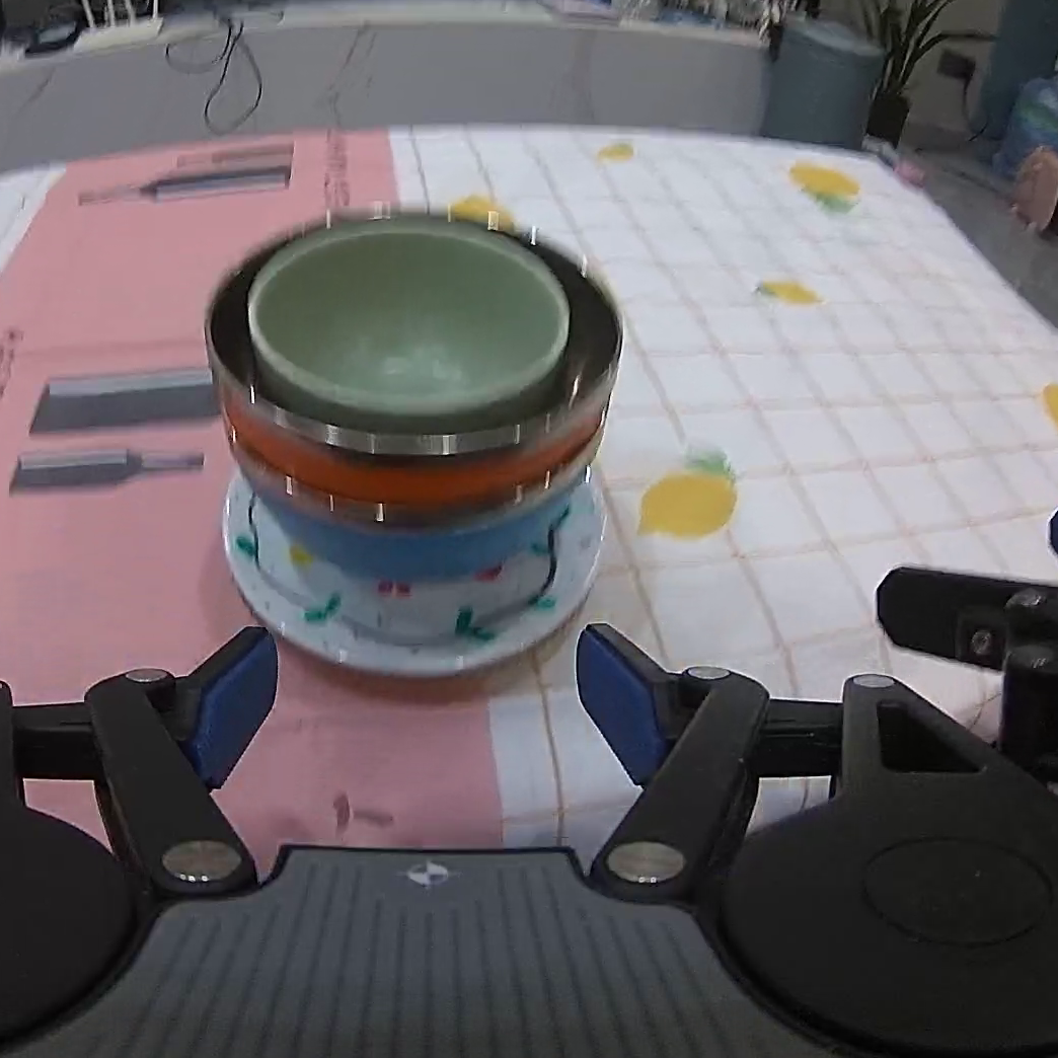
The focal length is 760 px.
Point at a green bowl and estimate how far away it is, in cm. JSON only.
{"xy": [436, 325], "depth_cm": 25.8}
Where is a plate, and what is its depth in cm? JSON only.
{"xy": [385, 627], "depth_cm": 25.7}
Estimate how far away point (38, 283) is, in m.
0.46
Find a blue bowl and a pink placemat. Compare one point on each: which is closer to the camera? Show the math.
Blue bowl: at (459, 550), depth: about 21.5 cm
Pink placemat: at (59, 591), depth: about 29.0 cm
Comparison: 21.5 < 29.0
Closer to the camera: blue bowl
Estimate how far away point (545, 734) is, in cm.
25.0
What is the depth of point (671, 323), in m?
0.43
